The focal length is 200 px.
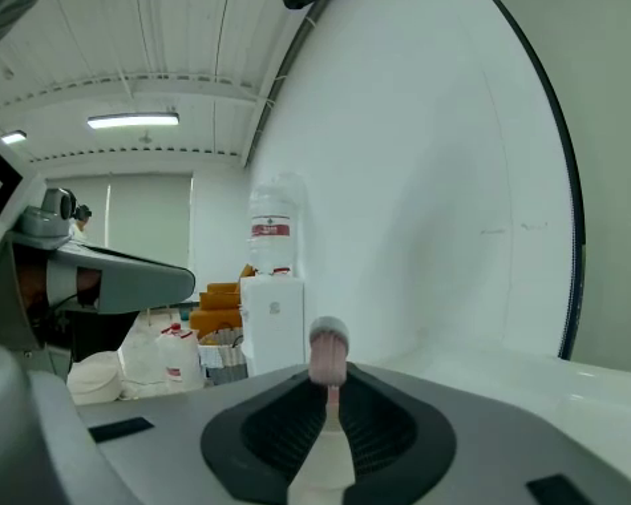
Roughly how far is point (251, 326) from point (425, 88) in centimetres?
109.6

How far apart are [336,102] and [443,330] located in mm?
935

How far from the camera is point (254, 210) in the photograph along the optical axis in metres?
1.043

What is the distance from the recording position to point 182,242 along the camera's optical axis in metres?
3.498

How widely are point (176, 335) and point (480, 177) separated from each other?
166.0 centimetres

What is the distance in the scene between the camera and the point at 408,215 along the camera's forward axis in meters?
0.439

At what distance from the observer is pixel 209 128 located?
2.750m

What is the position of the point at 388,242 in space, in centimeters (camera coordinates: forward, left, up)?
(49.8, -18.9, 2.7)

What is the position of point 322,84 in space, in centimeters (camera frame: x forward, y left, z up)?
(91.6, -2.0, 91.4)

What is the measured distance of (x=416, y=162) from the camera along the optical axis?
1.362 ft

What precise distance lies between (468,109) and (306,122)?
1.006 metres

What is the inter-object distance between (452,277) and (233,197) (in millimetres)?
4057

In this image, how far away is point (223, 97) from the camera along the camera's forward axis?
188.9 cm

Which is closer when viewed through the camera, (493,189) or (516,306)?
(516,306)

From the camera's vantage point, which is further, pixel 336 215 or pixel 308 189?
pixel 308 189

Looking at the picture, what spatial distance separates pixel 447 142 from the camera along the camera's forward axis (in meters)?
0.340

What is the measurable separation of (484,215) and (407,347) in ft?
1.085

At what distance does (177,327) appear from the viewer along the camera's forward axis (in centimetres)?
122.3

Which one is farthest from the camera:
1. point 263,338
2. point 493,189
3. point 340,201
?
point 263,338

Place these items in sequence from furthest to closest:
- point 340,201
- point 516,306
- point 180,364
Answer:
point 180,364
point 340,201
point 516,306

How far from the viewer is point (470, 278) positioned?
29.7 cm

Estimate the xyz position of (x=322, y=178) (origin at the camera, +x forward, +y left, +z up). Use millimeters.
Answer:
(869, -27, 330)

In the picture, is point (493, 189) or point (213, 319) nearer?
point (493, 189)
